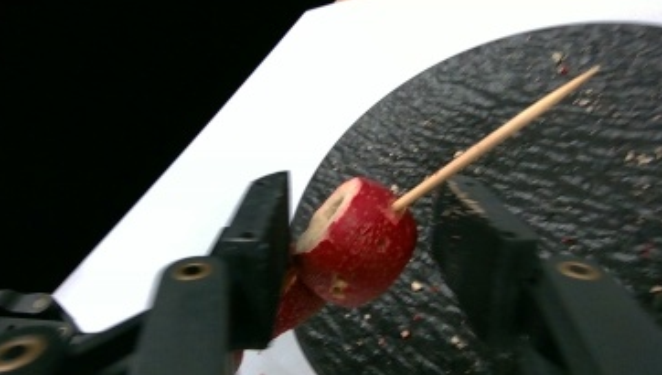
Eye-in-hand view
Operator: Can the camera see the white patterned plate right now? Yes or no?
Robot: No.
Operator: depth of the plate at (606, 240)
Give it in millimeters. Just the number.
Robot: 139
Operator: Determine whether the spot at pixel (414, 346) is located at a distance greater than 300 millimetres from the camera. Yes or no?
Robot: No.
